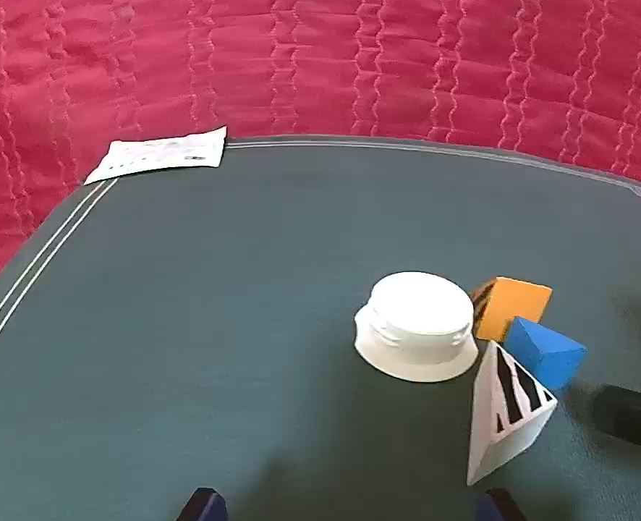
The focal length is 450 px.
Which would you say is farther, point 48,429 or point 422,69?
point 422,69

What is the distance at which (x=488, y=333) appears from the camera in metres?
0.221

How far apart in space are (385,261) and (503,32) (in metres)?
0.417

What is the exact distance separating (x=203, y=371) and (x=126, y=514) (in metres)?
0.079

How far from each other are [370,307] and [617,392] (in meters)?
0.118

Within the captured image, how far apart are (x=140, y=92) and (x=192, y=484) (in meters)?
0.511

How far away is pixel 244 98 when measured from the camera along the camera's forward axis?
0.532 m

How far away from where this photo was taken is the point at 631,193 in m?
0.488

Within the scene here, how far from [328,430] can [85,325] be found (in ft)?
0.517

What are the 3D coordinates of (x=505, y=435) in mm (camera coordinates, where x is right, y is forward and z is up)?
(65, 138, -59)

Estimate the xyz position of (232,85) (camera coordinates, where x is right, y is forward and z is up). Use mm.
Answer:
(-109, 523, 223)

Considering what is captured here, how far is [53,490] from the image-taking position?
0.471ft

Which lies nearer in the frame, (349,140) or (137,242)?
(137,242)

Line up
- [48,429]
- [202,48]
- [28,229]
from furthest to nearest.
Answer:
[28,229]
[202,48]
[48,429]

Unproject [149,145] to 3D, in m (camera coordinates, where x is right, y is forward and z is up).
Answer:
(-0.199, 0.493, 0.144)

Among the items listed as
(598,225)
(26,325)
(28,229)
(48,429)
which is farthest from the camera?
(28,229)

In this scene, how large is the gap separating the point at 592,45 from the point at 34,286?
0.685 meters

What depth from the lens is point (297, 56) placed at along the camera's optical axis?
513 millimetres

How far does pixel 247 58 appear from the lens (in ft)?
1.671

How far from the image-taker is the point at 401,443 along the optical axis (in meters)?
0.169

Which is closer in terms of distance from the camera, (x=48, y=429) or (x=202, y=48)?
(x=48, y=429)

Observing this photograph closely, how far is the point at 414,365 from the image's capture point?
7.76 inches

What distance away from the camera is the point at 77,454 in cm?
16.0
